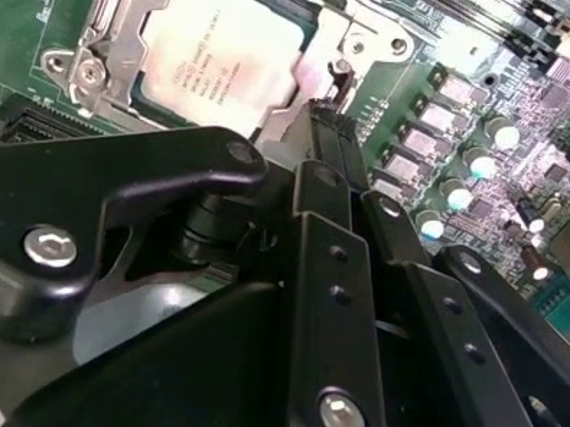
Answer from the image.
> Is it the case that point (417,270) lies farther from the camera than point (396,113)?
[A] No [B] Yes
A
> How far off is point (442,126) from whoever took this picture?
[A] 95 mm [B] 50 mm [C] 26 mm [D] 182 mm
D
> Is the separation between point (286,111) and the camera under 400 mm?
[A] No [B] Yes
B
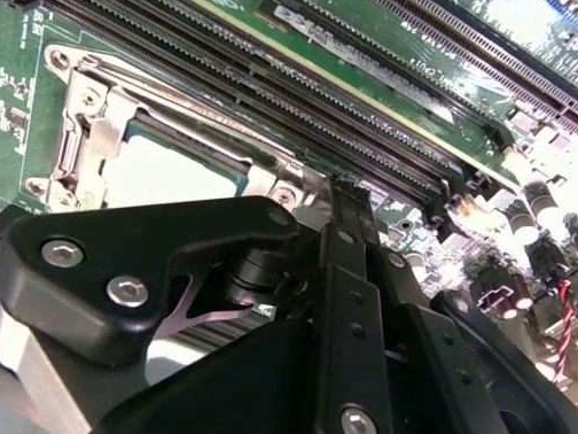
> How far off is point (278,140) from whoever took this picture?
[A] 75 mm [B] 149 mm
B
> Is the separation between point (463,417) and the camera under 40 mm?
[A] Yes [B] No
B
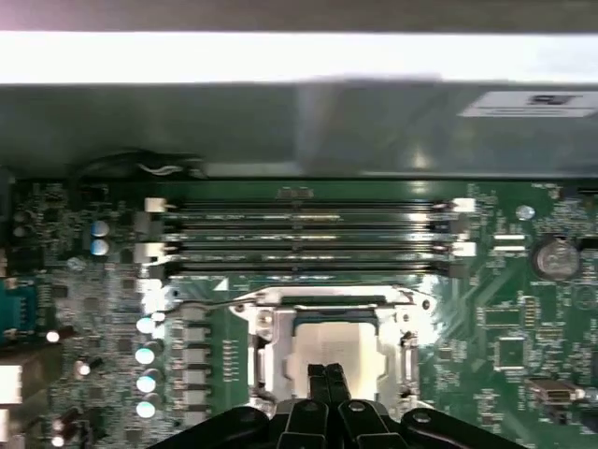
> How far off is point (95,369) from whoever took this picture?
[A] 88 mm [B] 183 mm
B
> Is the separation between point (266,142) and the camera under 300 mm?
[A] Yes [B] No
A
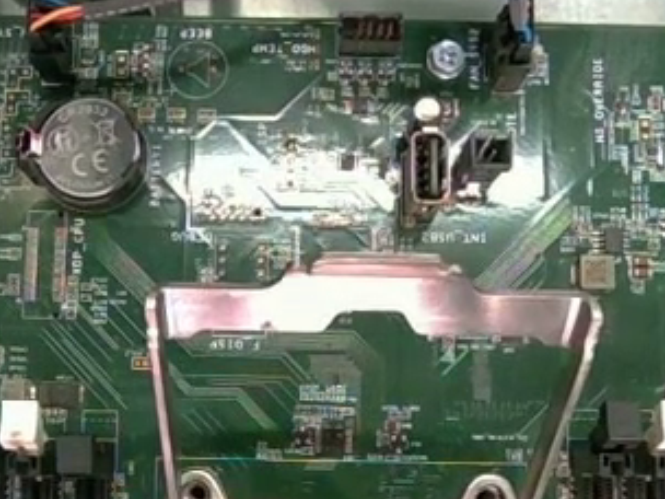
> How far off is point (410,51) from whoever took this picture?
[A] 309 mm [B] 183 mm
B
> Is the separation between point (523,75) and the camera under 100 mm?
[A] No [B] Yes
A
